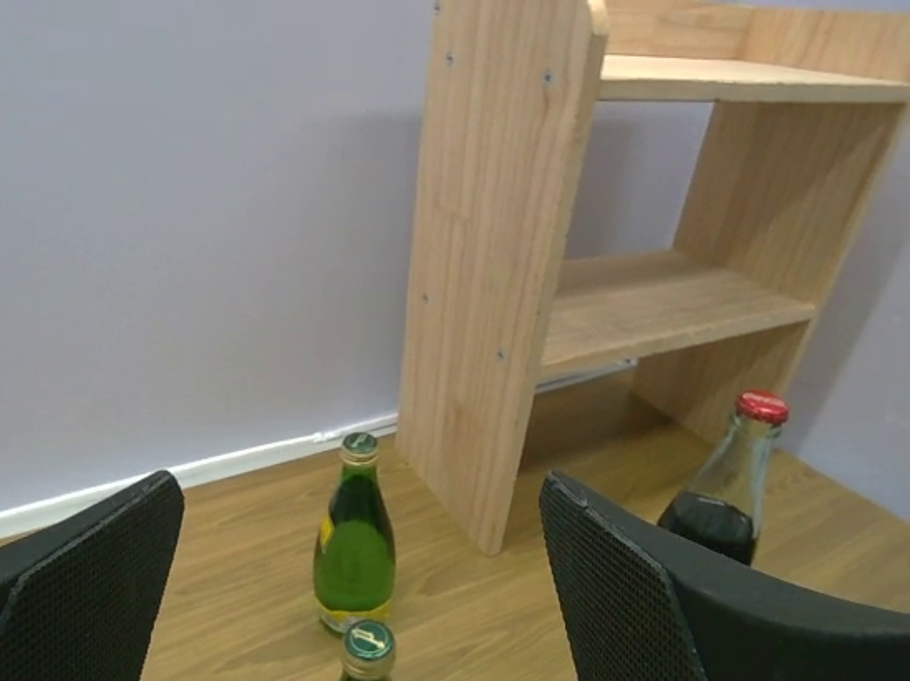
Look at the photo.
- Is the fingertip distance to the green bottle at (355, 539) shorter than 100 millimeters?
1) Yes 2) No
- 2
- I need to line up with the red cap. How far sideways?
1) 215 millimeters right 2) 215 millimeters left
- 1
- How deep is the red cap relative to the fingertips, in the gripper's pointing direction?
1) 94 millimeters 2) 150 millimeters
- 2
